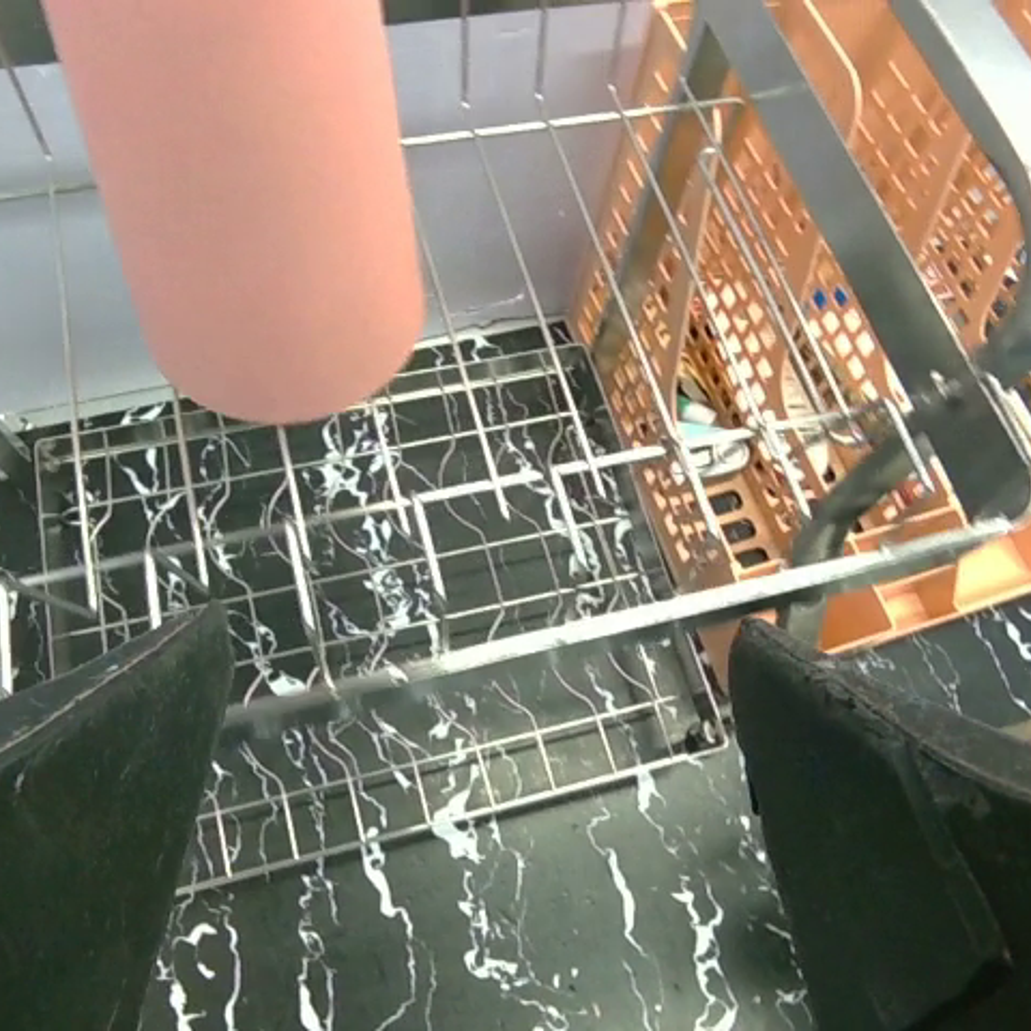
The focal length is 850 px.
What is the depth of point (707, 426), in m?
0.621
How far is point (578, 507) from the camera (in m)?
0.616
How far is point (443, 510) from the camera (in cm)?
60.6
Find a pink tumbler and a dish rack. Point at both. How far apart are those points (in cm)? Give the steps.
Pink tumbler: at (235, 117), depth ≈ 16.2 cm
Dish rack: at (465, 570), depth ≈ 59.1 cm
Difference in the image plane ≈ 11.8 cm
Depth difference = 59.1 - 16.2 = 42.9 cm
Straight-line distance = √(difference in the image plane² + depth difference²) = √(11.8² + 42.9²) = 44.5 cm
